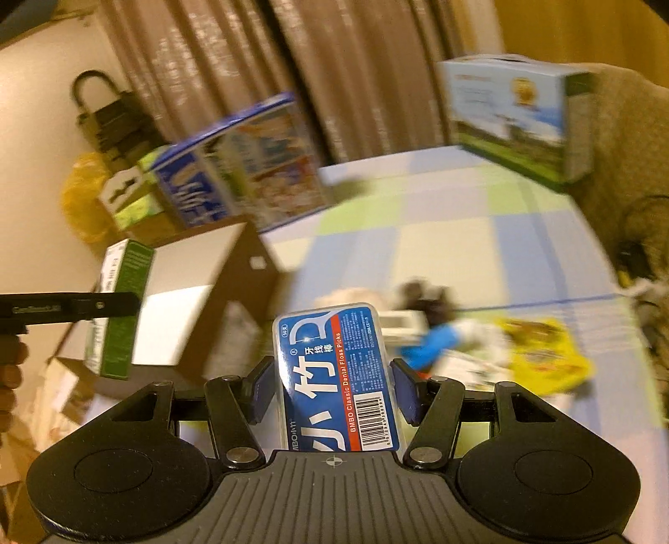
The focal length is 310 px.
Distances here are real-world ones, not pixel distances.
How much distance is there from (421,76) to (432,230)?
1143 millimetres

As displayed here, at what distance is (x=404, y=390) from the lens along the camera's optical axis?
0.110 m

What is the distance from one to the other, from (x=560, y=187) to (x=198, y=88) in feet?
5.972

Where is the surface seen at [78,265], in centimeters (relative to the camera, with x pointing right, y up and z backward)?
(-145.7, 12.8, -135.0)

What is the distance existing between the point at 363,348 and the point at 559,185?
0.487m

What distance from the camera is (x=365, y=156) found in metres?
1.599

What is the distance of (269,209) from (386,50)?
1.193 metres

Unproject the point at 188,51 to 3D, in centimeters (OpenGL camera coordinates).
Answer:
(-79.3, 129.4, -121.6)

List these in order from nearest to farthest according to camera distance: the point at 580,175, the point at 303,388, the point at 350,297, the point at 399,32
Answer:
the point at 303,388
the point at 350,297
the point at 580,175
the point at 399,32

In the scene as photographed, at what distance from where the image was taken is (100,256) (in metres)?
1.465

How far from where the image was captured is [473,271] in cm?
36.9

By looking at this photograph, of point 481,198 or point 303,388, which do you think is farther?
point 481,198

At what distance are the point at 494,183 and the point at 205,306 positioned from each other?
0.497 metres

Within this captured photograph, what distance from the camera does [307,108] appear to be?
1.443 meters

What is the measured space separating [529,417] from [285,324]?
10.5 cm

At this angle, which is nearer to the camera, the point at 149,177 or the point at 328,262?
the point at 328,262

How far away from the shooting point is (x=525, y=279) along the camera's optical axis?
332 millimetres

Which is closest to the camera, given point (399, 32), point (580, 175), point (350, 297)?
point (350, 297)

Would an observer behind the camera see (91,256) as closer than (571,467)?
No

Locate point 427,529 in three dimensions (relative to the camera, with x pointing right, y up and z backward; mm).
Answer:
(15, -38, -37)

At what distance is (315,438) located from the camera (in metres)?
0.112

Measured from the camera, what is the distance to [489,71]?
38.7cm

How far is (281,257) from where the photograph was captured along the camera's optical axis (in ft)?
1.716
